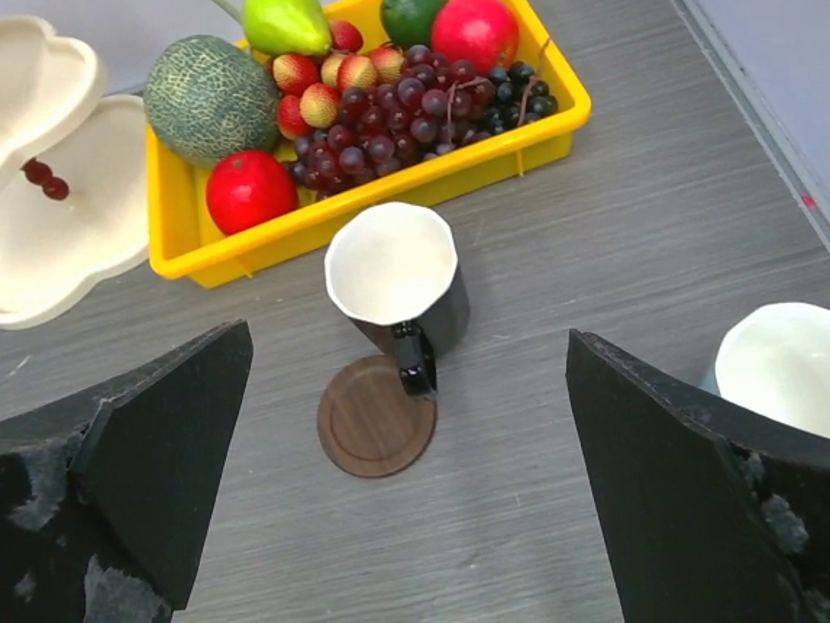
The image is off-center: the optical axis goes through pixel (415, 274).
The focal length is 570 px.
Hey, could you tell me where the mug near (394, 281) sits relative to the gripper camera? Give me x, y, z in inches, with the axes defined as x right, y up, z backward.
(-0.5, -0.2, -14.0)
